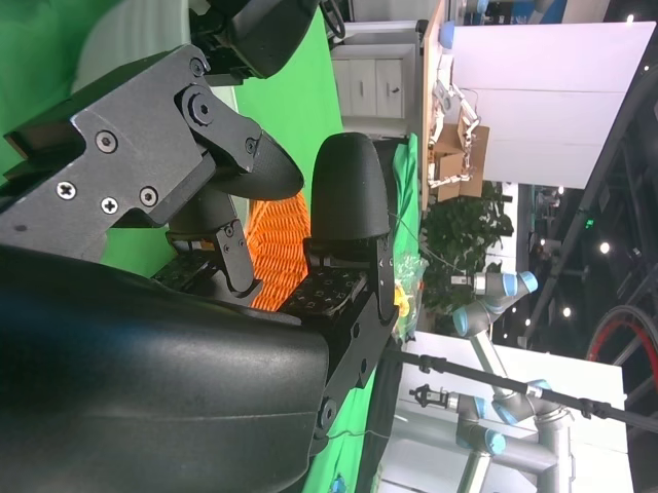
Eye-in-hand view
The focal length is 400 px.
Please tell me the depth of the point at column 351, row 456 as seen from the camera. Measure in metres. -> 1.02 m.
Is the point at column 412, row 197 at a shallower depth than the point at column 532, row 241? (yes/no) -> Yes.
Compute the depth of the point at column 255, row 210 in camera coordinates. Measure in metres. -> 0.43 m.
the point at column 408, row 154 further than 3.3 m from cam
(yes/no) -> No.
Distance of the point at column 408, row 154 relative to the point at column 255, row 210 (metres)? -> 1.06 m.
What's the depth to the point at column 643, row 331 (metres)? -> 3.68 m.
